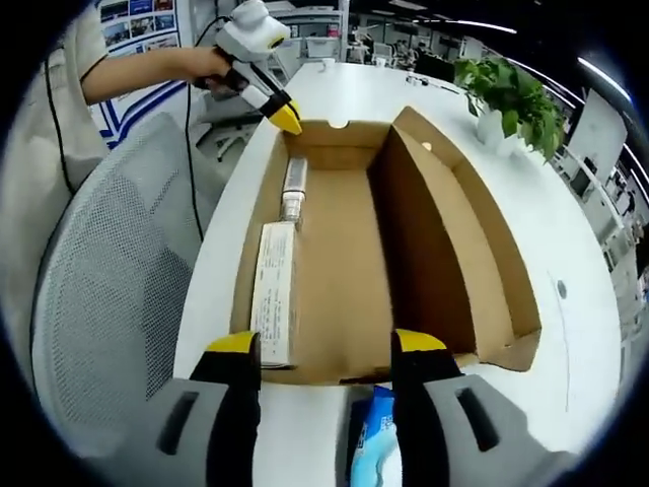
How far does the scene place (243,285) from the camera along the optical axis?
13.7 centimetres

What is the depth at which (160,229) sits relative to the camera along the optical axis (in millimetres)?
233

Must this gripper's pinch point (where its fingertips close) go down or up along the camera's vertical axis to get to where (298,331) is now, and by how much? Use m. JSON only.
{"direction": "down", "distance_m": 0.032}

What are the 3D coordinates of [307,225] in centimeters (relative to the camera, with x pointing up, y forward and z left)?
(1.7, 26.0, 2.2)

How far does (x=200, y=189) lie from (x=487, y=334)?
0.389 m

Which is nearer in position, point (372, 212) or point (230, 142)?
point (372, 212)

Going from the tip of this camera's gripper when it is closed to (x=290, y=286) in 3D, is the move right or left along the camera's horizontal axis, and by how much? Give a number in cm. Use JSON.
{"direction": "left", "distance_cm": 3.7}

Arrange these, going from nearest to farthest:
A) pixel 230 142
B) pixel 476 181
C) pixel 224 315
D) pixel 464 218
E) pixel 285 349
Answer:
pixel 285 349 → pixel 224 315 → pixel 464 218 → pixel 476 181 → pixel 230 142

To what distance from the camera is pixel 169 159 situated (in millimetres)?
227

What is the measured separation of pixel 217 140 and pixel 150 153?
1.905 m

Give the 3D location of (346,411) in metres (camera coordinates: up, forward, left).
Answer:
(-0.155, 0.146, -0.018)

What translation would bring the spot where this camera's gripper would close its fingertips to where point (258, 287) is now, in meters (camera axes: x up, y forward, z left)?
(0.020, 0.021, 0.061)

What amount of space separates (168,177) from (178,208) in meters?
0.050

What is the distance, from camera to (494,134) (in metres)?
0.402

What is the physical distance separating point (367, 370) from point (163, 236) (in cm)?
30.2

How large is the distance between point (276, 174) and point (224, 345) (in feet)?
0.643

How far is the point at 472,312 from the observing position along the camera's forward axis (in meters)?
0.112

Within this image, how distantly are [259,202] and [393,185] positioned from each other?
0.550 ft

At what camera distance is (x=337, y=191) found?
297mm

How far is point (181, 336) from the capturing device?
177 millimetres

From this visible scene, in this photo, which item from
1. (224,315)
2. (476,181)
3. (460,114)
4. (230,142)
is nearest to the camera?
(224,315)

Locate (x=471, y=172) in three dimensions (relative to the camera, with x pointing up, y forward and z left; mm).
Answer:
(109, 280, -239)

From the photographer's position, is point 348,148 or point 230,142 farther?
point 230,142

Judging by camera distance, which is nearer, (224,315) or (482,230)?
(224,315)

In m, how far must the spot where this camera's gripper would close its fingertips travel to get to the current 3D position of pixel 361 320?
0.075

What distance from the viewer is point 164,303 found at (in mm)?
220

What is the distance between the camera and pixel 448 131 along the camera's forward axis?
0.472 meters
